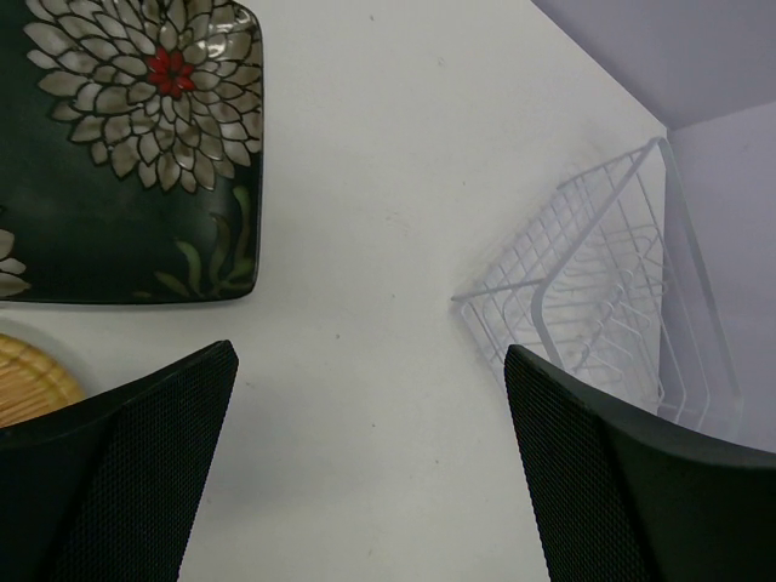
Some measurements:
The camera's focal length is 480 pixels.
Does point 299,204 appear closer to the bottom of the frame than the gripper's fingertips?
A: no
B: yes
A: no
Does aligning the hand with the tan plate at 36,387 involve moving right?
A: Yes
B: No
B: No
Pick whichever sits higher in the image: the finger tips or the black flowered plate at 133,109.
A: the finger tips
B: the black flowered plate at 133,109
B: the black flowered plate at 133,109
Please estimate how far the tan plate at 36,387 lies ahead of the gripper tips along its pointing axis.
29 millimetres
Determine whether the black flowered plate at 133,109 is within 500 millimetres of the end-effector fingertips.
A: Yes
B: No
A: Yes
